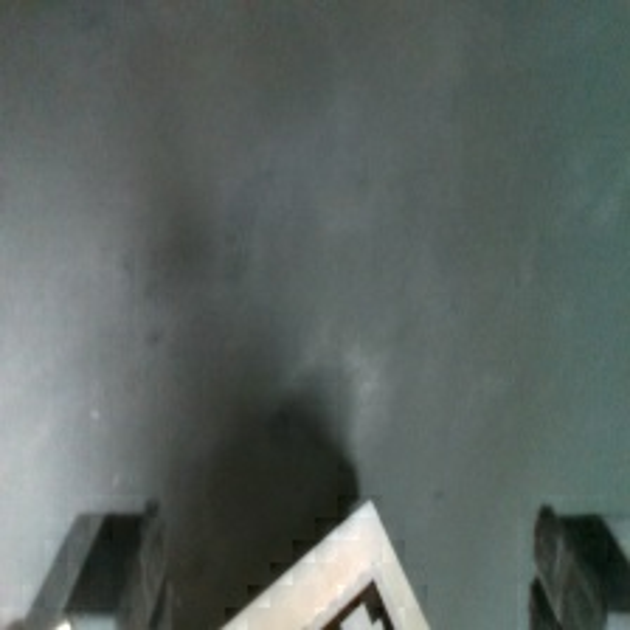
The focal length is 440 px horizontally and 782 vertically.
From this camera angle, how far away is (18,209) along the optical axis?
0.302ft

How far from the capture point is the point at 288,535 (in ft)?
0.470

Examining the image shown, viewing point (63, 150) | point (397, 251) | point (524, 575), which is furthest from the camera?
point (524, 575)

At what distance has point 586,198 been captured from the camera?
0.541 feet

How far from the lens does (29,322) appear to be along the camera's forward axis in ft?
0.321

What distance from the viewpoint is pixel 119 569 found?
0.070 metres

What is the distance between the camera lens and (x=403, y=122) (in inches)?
4.93

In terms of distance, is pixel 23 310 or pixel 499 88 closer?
pixel 23 310

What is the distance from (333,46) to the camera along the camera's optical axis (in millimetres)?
112

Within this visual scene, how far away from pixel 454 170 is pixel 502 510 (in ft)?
0.319

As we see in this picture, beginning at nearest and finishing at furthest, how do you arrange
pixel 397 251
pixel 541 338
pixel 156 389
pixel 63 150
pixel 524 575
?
1. pixel 63 150
2. pixel 156 389
3. pixel 397 251
4. pixel 541 338
5. pixel 524 575

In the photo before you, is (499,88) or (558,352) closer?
(499,88)

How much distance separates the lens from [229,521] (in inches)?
5.21

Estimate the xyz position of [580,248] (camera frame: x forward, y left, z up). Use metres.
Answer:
(0.171, -0.100, 0.013)

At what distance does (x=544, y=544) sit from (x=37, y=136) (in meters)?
0.109

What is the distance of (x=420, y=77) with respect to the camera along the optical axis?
4.87 inches

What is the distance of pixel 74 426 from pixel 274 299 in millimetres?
52

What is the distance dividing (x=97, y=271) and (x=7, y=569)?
0.160ft

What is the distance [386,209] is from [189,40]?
0.060 meters

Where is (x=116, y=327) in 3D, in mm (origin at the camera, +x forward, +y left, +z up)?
(106, 48, -2)

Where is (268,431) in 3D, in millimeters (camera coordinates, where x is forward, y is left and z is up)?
(131, 15, -20)

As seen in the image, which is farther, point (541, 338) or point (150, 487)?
point (541, 338)

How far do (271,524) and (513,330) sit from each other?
0.097 metres
